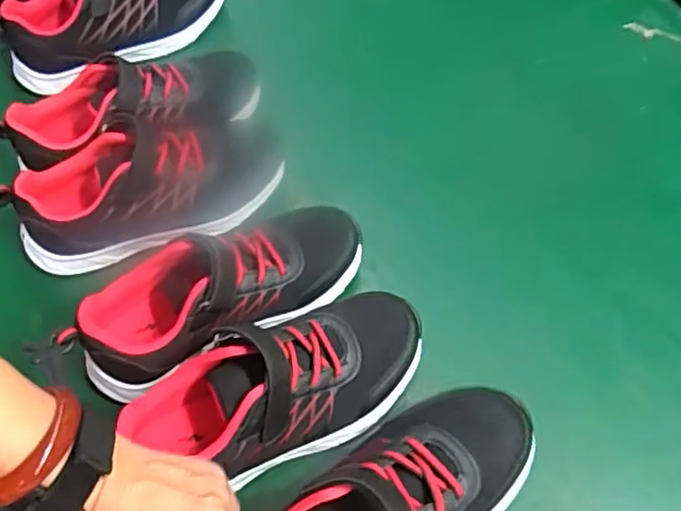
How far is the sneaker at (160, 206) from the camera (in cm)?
55.2
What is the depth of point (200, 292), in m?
0.452
